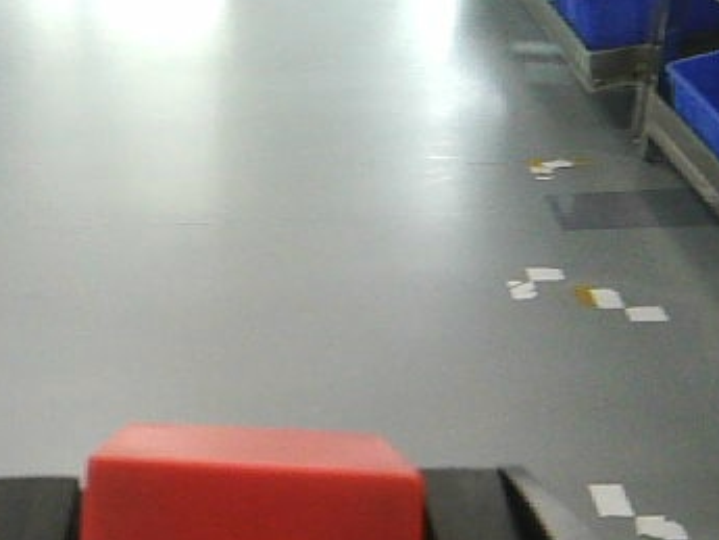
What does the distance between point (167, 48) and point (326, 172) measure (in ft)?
3.517

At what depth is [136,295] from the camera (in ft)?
6.598

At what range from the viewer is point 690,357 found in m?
1.848

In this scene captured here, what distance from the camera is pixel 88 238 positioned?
2207mm

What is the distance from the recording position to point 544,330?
6.278ft

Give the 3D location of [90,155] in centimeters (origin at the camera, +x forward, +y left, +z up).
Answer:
(258.5, 68.8, 29.6)

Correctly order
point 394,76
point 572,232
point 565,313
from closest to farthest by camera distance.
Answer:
point 565,313 → point 572,232 → point 394,76

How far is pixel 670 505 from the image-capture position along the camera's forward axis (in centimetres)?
154.0

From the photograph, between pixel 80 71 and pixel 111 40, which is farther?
pixel 111 40

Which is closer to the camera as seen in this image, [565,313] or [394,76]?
[565,313]

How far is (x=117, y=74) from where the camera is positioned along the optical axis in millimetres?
3081

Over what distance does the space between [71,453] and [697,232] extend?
4.424ft

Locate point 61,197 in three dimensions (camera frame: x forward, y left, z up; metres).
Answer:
(2.381, 0.704, 0.174)

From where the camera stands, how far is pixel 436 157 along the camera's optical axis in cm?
255.2

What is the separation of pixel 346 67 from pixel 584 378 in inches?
62.02

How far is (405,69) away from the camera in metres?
3.066

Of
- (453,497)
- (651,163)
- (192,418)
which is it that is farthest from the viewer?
(651,163)

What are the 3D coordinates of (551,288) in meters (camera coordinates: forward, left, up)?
(2.036, -0.364, -0.036)

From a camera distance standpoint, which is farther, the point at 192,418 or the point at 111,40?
the point at 111,40

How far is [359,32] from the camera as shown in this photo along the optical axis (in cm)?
337.0

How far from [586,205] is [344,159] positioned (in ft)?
1.927

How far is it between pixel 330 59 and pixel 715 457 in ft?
6.177

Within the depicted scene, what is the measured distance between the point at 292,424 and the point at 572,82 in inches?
64.23
